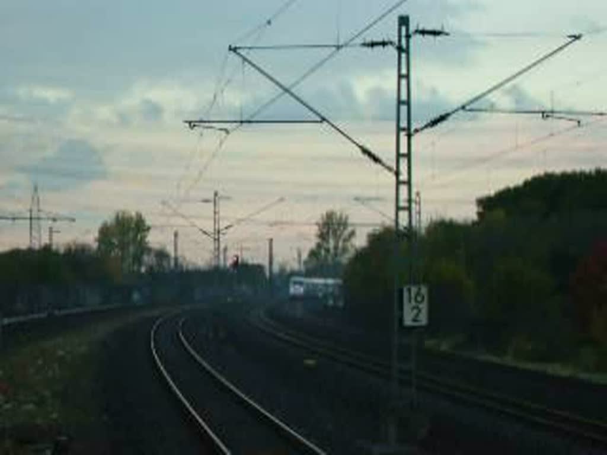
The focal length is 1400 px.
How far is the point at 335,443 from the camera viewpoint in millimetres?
25219

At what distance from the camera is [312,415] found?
3128 centimetres

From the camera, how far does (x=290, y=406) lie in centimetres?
3416

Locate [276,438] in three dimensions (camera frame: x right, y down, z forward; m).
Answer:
(-0.51, 3.96, 26.33)

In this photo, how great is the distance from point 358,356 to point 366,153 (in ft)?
99.5

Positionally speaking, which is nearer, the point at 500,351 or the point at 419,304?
the point at 419,304

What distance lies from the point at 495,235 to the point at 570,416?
4317 centimetres

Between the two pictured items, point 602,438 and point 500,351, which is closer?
point 602,438

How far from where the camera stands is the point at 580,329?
56500mm

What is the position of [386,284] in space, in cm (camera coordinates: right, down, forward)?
(458, 314, 7775)

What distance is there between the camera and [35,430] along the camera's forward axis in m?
25.6

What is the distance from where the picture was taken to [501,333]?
2424 inches

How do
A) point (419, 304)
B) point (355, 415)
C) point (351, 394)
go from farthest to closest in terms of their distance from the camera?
point (351, 394) > point (355, 415) > point (419, 304)

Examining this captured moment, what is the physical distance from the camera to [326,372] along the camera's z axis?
4675 cm

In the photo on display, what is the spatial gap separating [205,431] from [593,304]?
30006 mm

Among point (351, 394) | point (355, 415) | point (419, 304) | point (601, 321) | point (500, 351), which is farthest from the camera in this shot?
point (500, 351)

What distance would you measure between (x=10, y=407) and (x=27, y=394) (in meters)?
4.33

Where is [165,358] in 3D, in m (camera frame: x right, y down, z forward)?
(-5.53, 5.25, 56.34)

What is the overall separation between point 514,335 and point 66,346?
19336 millimetres

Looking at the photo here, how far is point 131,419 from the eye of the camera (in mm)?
30469

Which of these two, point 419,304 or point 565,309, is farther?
point 565,309

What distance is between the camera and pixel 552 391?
1464 inches

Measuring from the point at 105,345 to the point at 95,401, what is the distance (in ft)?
96.4
